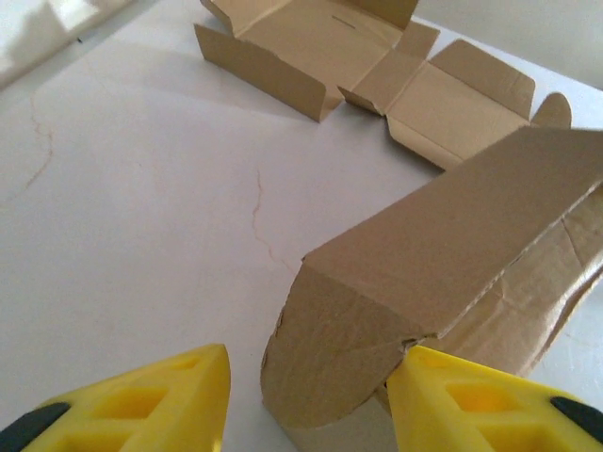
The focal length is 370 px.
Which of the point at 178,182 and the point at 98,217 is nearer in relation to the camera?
the point at 98,217

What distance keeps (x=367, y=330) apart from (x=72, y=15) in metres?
0.468

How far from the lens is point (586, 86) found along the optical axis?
1.805 feet

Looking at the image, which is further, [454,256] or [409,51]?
[409,51]

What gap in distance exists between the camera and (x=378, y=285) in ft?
0.303

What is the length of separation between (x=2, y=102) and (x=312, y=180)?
286 mm

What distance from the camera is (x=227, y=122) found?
357 millimetres

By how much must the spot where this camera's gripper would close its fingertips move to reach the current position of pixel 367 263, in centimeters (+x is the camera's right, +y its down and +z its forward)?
(1.6, -2.5, 0.8)

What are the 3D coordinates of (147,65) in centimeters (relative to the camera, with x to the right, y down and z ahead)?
(-15.9, -16.5, 37.9)

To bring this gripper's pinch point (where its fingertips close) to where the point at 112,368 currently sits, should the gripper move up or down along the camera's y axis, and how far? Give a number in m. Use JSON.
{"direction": "down", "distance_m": 0.052}

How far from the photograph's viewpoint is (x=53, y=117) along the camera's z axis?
318mm

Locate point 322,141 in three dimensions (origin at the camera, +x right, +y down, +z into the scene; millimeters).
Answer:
(20, -83, 368)

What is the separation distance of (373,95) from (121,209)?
29.2cm

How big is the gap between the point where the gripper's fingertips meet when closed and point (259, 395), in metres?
0.158

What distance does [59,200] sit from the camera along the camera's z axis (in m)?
0.277

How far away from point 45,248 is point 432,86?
0.434 m

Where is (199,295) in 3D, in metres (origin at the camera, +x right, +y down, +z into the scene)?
(-0.072, 0.049, 0.259)

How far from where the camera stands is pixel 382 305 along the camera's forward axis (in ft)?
0.282

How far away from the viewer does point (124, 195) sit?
0.291m

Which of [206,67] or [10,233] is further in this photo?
[206,67]

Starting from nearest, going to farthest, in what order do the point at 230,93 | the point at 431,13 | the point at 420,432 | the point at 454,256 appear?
1. the point at 420,432
2. the point at 454,256
3. the point at 230,93
4. the point at 431,13

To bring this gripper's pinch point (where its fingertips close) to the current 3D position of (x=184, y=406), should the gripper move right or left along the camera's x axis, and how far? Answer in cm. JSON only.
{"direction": "left", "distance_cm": 2.2}

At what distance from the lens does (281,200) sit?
31.9 cm

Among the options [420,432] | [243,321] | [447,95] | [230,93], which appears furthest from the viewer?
[447,95]

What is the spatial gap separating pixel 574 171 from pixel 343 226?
194 mm

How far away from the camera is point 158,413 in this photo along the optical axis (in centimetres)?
6.1

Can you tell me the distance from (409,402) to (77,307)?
234mm
